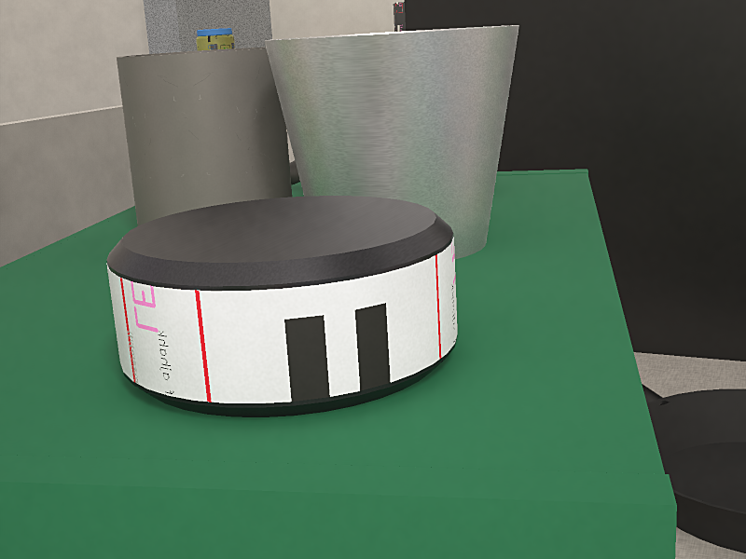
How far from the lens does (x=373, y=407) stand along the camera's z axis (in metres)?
0.20

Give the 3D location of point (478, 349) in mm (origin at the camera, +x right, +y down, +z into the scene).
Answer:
(27, 18, 237)

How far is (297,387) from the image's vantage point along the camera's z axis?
0.648ft

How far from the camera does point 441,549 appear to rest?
0.17 meters

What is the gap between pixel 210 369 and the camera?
7.81 inches

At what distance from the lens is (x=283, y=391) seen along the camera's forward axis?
0.20 metres

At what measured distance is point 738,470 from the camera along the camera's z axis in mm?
799

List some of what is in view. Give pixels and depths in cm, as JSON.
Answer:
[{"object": "mug", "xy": [203, 130], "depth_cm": 35.9}, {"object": "cup", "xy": [401, 117], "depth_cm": 30.2}]

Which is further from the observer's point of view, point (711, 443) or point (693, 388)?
point (693, 388)

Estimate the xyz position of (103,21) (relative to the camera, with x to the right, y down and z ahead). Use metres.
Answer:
(-1.072, -1.027, 3.712)

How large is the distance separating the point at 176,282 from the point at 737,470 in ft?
2.35

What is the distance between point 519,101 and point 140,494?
3.150ft

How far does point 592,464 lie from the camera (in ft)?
0.57

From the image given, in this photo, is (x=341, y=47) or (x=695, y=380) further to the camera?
(x=695, y=380)

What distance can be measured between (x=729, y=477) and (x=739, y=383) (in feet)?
0.76

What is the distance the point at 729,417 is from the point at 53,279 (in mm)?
695

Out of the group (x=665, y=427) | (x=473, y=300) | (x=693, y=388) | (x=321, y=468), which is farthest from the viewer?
(x=693, y=388)

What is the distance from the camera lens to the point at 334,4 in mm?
3721
